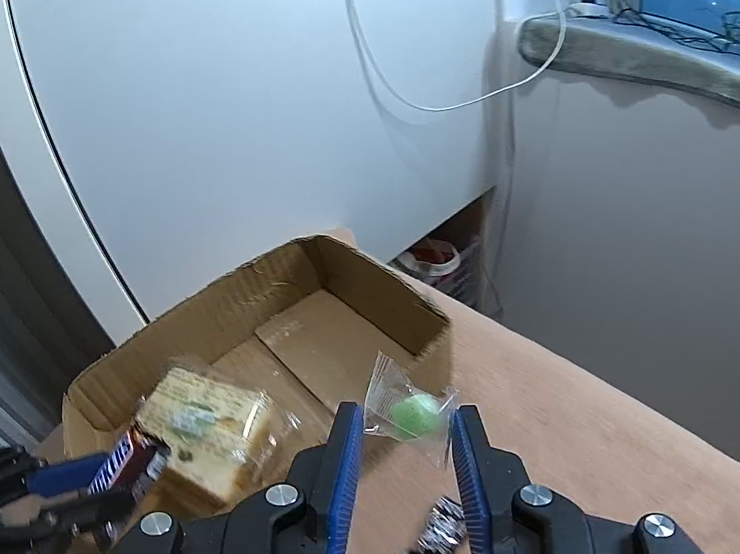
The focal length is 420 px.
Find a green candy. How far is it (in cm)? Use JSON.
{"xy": [419, 416], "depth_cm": 12.9}
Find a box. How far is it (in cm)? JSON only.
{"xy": [299, 322], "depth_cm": 34.9}
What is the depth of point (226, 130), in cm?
33.7
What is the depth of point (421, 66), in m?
0.478
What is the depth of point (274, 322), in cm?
35.1
